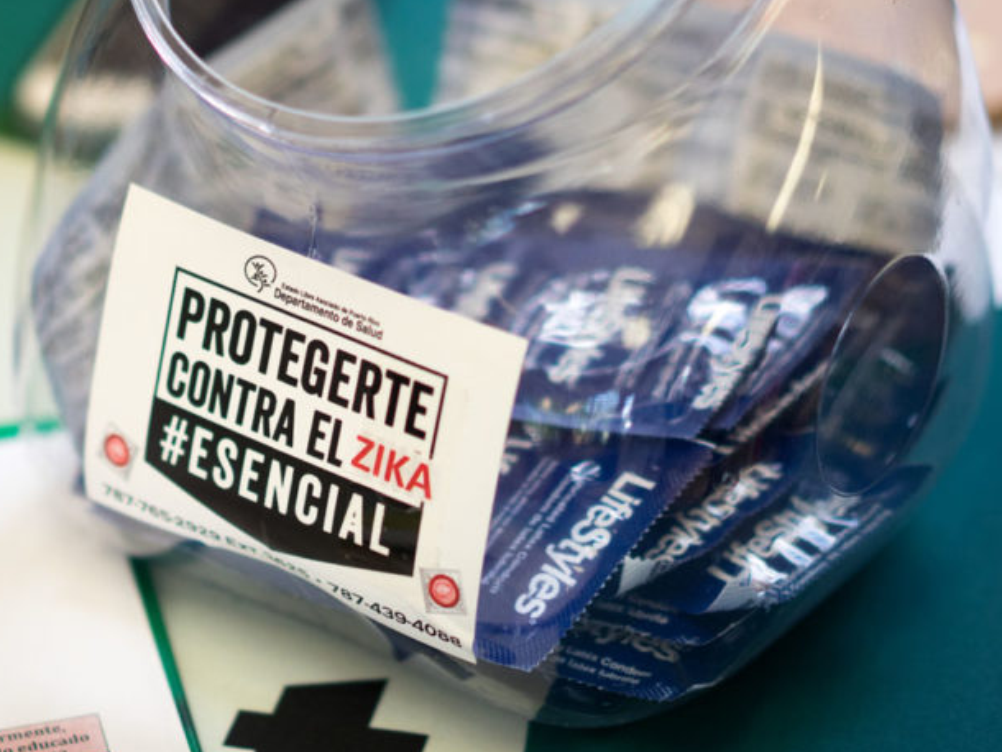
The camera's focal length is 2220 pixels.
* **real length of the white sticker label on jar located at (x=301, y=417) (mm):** 105
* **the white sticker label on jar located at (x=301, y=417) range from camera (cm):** 51.2
